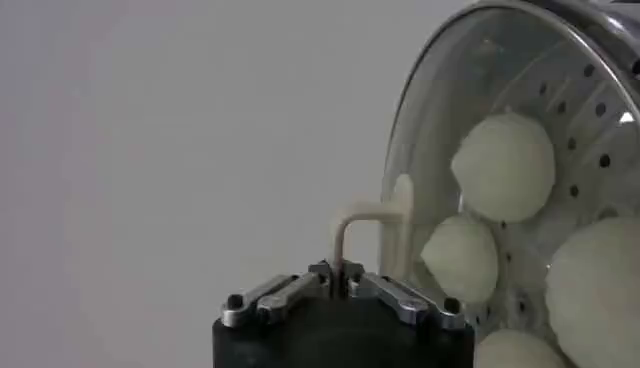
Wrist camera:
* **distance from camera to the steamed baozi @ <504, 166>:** 20.5 centimetres
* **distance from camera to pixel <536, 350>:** 19.9 centimetres
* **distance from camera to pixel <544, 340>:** 21.1 centimetres
